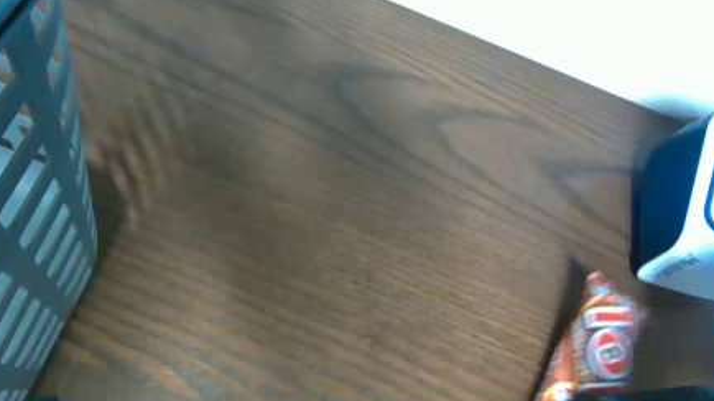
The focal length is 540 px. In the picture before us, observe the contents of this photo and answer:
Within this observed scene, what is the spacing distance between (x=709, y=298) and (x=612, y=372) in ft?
0.44

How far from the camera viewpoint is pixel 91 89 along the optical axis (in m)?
0.36

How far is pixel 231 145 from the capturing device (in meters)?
0.38

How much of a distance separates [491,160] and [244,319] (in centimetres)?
23.0

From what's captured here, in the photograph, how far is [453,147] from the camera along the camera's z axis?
1.404ft

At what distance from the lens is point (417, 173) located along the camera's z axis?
410 mm

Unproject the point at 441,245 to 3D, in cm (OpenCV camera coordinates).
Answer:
(6.1, 3.4, 39.4)

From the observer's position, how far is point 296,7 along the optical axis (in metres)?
0.43

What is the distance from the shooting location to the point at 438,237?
0.40 m

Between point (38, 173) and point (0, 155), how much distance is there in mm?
43

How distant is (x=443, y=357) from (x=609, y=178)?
220mm

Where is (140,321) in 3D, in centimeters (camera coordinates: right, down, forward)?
(-13.3, 7.4, 31.5)

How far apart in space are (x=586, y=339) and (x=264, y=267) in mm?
224

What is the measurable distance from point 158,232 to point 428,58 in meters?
0.26

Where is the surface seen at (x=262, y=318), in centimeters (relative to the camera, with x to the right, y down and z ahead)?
(-6.1, 7.6, 33.8)

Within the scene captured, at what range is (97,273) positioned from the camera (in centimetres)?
31.8

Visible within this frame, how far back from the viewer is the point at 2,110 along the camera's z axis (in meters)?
0.14

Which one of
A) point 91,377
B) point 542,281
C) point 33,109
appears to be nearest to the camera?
point 33,109

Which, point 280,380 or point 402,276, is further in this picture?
point 402,276

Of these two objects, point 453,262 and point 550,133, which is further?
point 550,133

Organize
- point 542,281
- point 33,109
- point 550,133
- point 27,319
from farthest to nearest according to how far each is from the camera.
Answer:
point 550,133, point 542,281, point 27,319, point 33,109

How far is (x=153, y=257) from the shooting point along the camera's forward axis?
33.1 centimetres

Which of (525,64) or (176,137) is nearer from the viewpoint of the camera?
(176,137)
